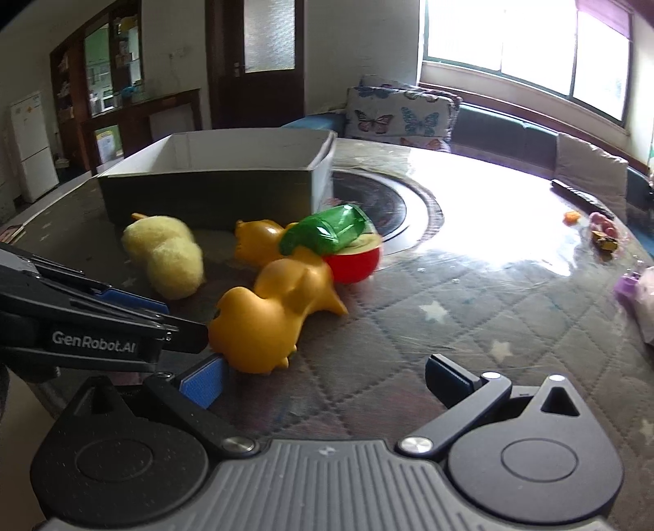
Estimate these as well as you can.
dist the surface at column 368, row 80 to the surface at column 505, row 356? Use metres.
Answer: 1.82 m.
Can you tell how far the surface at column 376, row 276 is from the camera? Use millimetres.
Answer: 260 mm.
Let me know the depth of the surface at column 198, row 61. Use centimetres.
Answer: 185 cm.
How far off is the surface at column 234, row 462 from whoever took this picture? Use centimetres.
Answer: 5 cm.
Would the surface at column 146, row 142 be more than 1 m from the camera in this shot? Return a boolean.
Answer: True
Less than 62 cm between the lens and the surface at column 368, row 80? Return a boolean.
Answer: False
